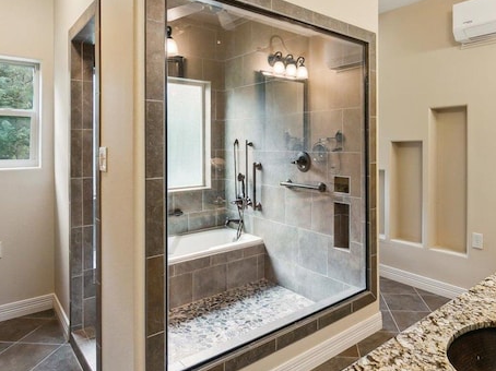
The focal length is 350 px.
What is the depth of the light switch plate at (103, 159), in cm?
179.2
